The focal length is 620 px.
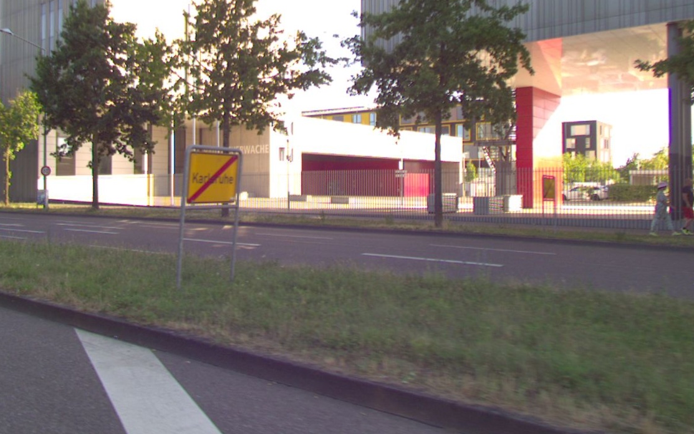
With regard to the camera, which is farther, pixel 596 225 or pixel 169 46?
pixel 169 46

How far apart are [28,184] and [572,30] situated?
42.8m

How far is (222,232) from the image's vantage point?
2077cm

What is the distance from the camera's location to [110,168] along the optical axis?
5372 centimetres

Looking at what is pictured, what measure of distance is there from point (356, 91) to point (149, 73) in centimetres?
1075

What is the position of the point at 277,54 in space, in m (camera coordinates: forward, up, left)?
(24.51, 6.34, 2.81)

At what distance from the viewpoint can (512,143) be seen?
38954 millimetres

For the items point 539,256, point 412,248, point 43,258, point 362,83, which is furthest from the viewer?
point 362,83

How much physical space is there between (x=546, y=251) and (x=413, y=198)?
14.0 metres

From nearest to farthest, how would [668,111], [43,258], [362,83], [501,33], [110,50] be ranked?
[43,258]
[501,33]
[362,83]
[668,111]
[110,50]

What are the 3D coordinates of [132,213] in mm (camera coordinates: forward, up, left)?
(33929, 144, 12089)

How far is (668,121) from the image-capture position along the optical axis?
23.6 metres

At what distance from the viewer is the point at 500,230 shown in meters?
21.9

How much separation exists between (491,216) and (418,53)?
10520 millimetres

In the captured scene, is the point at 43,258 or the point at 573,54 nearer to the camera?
the point at 43,258

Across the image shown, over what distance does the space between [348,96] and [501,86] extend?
558cm

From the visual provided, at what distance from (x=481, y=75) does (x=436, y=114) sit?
238 centimetres

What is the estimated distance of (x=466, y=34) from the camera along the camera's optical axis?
63.2ft

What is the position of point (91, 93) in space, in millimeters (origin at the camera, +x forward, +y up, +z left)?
(31416, 6335, 13562)

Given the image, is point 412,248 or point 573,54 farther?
point 573,54

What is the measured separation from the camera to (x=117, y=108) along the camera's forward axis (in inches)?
1382

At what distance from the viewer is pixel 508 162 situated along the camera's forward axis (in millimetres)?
39424

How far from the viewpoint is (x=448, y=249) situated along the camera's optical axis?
49.0 ft
